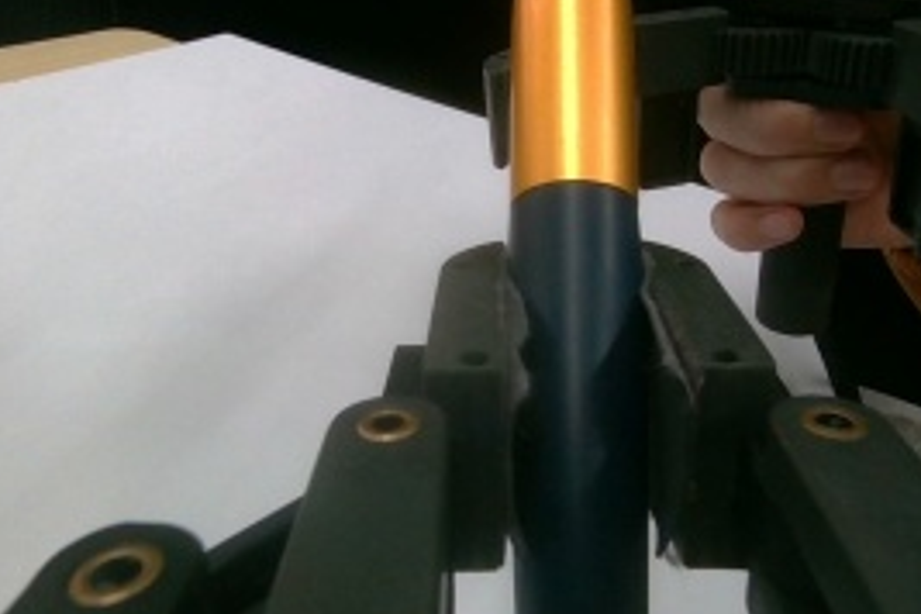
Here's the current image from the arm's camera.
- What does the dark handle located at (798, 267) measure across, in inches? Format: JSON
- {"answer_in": 0.9}
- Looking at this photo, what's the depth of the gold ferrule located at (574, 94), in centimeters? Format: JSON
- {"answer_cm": 8.7}
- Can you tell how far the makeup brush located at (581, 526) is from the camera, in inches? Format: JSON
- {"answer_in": 3.0}
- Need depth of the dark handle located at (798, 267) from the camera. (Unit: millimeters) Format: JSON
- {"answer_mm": 240}
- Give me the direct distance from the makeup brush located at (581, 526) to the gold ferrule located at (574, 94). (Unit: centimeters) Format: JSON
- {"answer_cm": 4.7}
